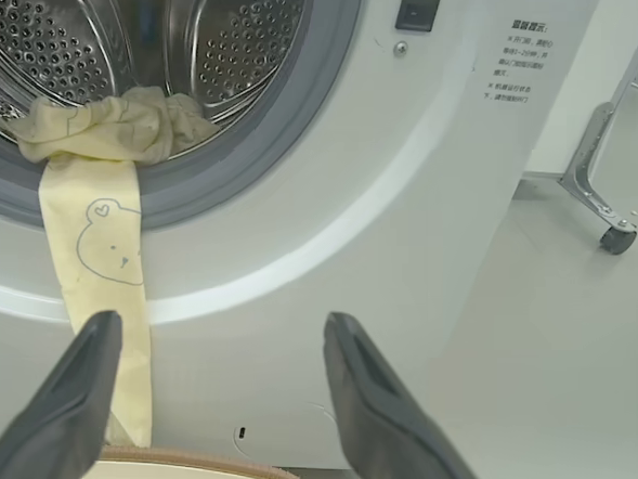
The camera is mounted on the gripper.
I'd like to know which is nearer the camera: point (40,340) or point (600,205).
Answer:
point (40,340)
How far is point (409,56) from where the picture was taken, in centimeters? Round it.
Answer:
34 cm
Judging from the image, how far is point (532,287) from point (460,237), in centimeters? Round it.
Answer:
65 cm
